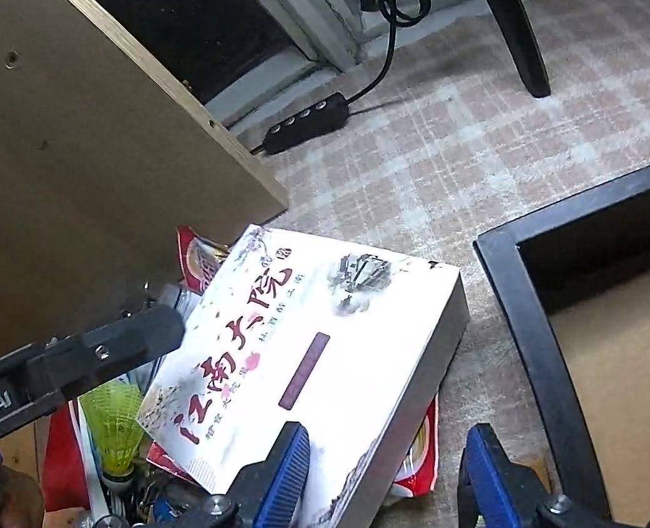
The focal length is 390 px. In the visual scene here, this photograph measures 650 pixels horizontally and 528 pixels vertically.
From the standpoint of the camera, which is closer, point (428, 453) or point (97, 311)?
point (428, 453)

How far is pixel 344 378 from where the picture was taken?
0.125 meters

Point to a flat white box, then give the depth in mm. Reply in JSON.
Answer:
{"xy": [322, 351], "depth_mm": 134}

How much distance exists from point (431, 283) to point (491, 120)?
0.132 meters

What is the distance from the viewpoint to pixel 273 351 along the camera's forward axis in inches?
5.63

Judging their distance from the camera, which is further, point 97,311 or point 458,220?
point 97,311

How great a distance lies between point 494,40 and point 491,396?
9.44 inches

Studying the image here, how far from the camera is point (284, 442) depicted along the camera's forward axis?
103mm

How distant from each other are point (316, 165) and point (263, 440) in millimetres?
187

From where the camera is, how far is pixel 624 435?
0.108 m

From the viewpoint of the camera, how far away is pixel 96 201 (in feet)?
0.751

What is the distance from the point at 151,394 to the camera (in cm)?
16.6

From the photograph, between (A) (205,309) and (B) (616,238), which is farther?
(A) (205,309)

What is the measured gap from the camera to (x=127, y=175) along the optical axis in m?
0.217

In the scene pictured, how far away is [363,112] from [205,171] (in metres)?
0.115

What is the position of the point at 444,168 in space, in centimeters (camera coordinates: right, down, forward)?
(6.5, -5.5, 20.6)

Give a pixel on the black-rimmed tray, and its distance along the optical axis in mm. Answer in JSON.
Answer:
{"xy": [535, 339], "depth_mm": 108}

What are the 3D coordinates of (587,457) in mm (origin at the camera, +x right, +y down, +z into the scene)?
(78, 56, 85)

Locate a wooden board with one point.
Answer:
(72,133)

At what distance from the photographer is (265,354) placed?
144 mm

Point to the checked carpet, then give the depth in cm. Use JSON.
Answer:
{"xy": [603, 121], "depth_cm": 16.4}
